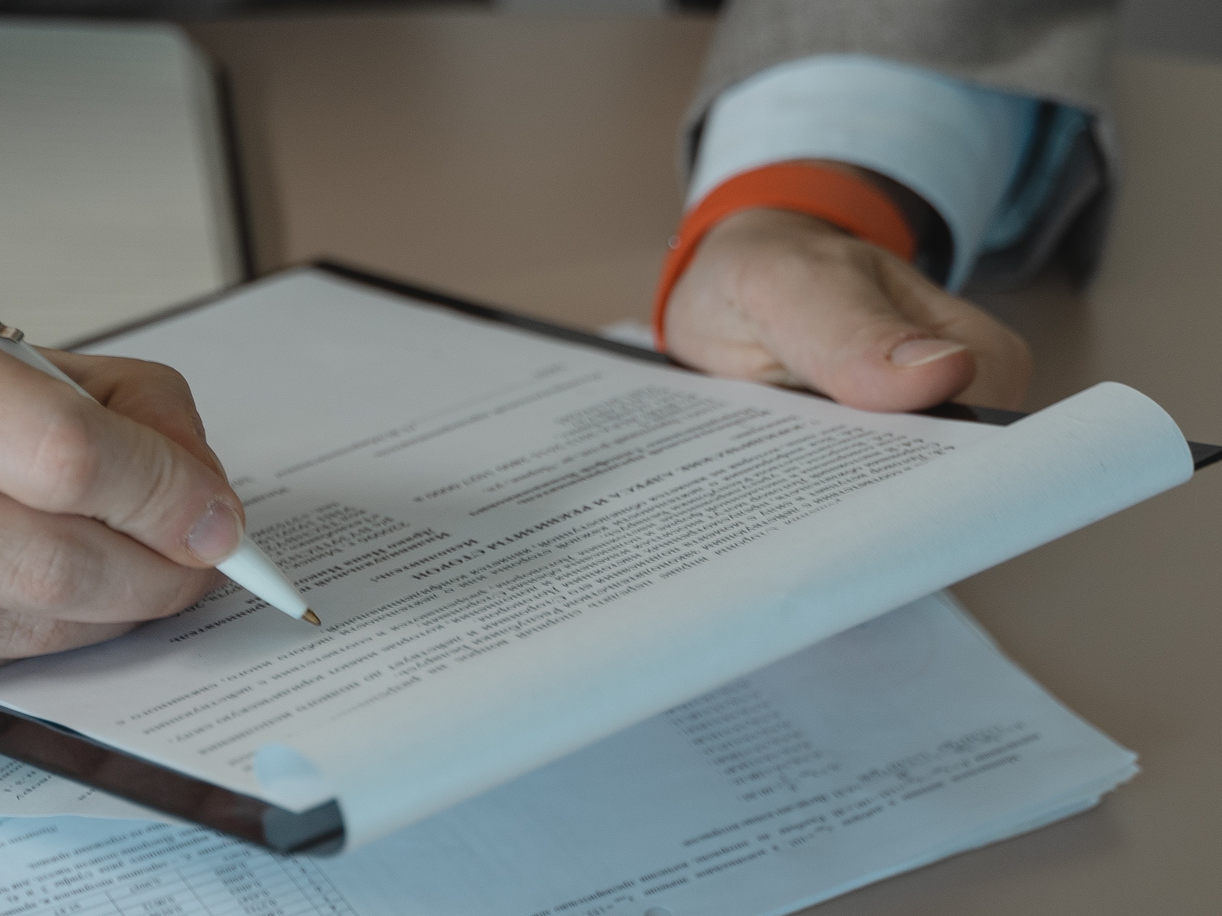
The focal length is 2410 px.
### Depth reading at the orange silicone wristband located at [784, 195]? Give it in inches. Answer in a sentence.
Measured from the camera, the orange silicone wristband located at [784, 195] is 26.7 inches away.

